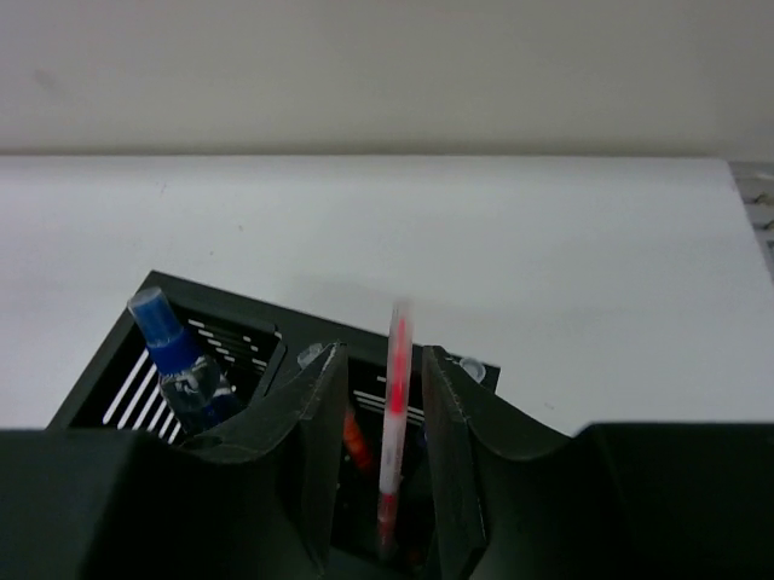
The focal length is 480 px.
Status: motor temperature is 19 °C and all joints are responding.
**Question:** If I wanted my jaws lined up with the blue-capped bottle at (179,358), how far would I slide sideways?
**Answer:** Should be 10.2 cm to the left.

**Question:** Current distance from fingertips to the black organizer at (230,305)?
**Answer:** Estimated at 11.6 cm.

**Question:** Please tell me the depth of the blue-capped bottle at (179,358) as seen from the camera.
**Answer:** I'd estimate 23.6 cm.

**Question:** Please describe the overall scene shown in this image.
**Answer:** A black organizer with slotted sections rests on a plain white surface in front of a pale wall. It contains a clear bottle with a blue cap, along with several slender items. Two dark gripper fingers extend into view from the bottom of the image.

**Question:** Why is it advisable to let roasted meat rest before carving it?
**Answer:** Resting allows the juices to redistribute and thicken, so that less liquid is lost when the meat is cut.

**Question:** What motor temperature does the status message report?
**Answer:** 19 °C

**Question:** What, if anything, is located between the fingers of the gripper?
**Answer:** A slender, upright red and white object is between the gripper's fingers, although it is not clear whether they are touching it.

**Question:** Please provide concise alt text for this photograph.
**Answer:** A dark two-fingered gripper is positioned over a black organizer containing a blue-capped bottle and other items on a white surface.

